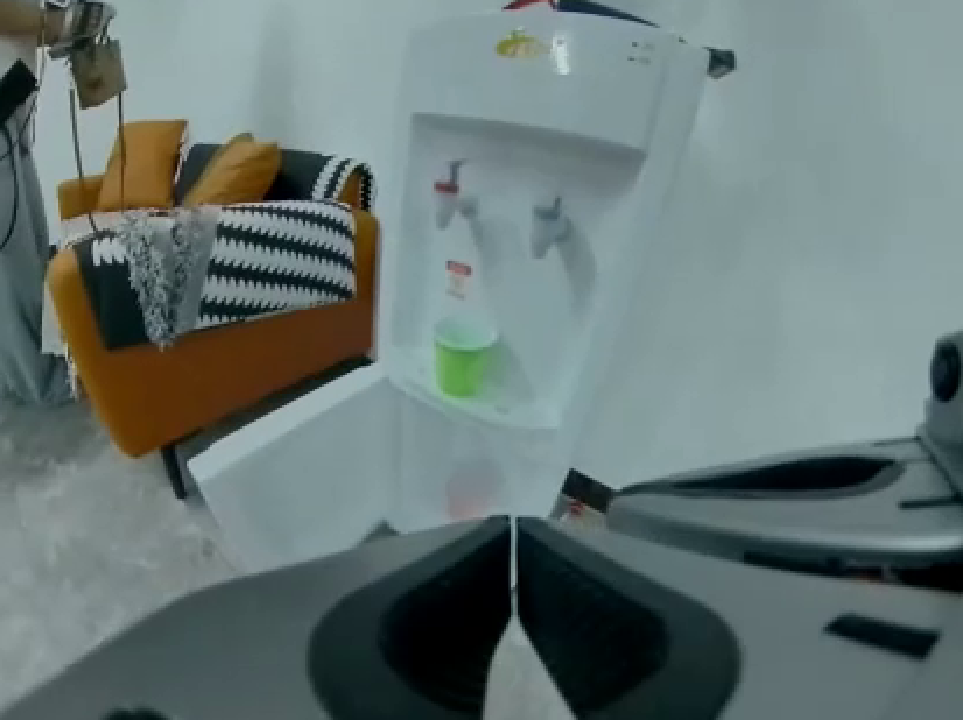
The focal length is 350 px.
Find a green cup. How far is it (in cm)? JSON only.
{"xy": [465, 346], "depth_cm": 35.4}
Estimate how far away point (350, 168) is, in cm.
76.3
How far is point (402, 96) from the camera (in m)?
0.321
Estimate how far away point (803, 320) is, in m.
0.486
